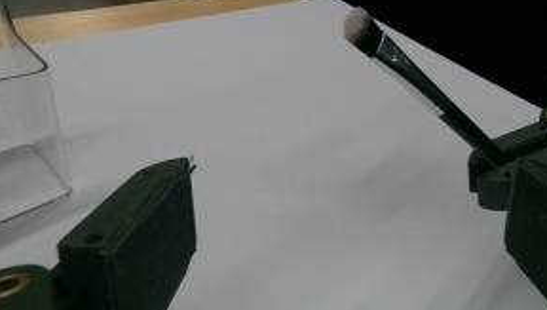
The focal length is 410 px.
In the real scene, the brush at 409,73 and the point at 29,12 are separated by one hundred ninety-one centimetres, point to point.
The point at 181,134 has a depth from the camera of thirty-two centimetres.
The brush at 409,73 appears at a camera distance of thirteen centimetres.
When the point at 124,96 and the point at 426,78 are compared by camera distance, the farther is the point at 124,96.
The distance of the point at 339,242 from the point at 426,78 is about fifteen centimetres.
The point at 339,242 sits twenty-six centimetres from the camera.
